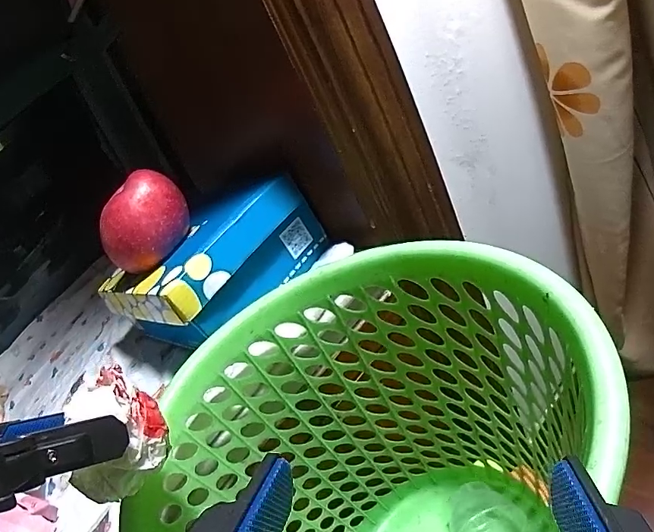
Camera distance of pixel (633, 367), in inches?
28.3
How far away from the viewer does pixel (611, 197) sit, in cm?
53.5
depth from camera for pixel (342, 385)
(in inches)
13.8
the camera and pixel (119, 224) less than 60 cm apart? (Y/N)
Y
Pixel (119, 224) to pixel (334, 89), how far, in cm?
21.0
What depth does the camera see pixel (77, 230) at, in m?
0.915
